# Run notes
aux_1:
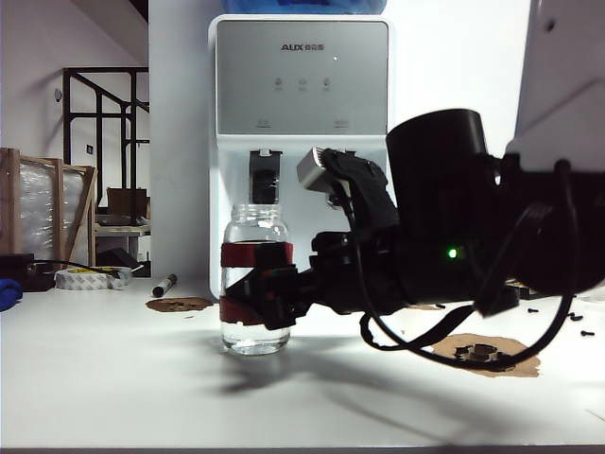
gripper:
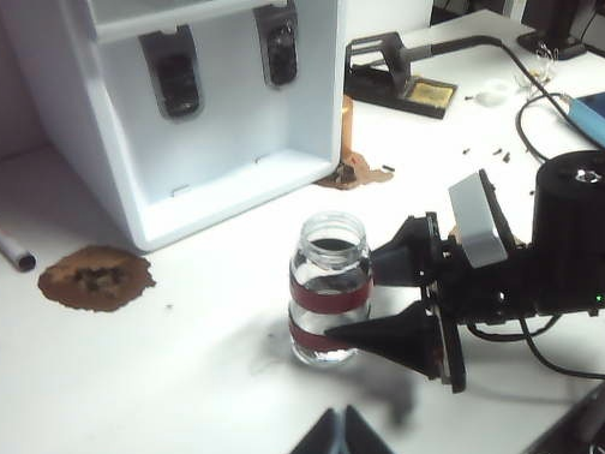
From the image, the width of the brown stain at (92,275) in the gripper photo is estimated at 10.8 centimetres.
